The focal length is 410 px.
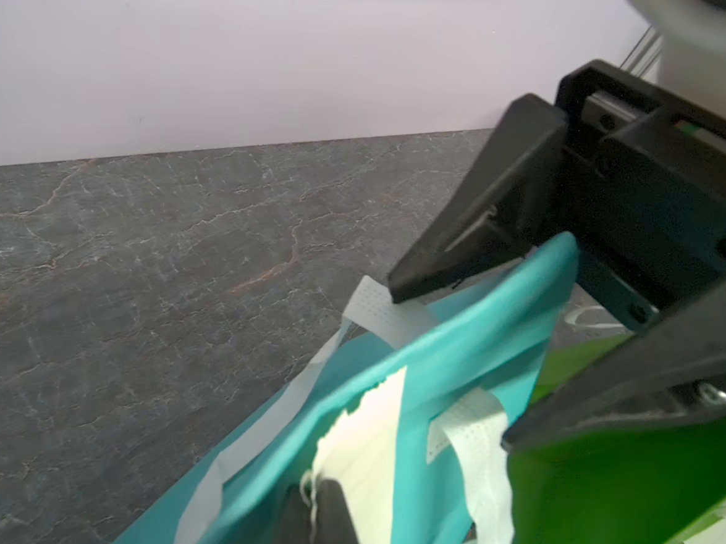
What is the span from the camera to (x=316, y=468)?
8.3cm

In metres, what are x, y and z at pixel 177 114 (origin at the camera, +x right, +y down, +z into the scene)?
(-0.206, -0.163, 0.433)

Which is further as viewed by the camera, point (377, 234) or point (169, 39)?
point (377, 234)

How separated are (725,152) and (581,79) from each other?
4.5 centimetres

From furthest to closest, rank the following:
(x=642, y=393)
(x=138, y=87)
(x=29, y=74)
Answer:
(x=138, y=87) → (x=29, y=74) → (x=642, y=393)

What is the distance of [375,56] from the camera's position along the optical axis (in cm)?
51.0

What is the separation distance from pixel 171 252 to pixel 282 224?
0.120 meters

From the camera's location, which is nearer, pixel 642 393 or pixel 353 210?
pixel 642 393

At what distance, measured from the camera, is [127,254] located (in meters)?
0.360

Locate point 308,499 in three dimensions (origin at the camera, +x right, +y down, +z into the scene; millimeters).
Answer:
(-12, 44, 86)

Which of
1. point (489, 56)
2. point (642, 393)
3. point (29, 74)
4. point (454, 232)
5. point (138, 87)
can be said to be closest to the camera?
point (642, 393)

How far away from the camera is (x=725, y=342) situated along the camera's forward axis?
0.358 ft

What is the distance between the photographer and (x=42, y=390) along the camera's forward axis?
274 mm

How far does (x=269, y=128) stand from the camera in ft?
1.650

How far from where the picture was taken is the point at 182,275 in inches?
14.42

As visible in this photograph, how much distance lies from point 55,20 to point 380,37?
1.100 feet

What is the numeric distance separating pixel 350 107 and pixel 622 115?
44.2 cm

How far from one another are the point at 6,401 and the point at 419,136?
22.31 inches

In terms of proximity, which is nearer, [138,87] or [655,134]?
[655,134]

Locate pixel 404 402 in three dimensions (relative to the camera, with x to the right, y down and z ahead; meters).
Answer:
(0.010, 0.032, 0.111)

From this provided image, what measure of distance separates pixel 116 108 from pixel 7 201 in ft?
0.439

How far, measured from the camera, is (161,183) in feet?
1.375

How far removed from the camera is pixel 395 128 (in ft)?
2.004
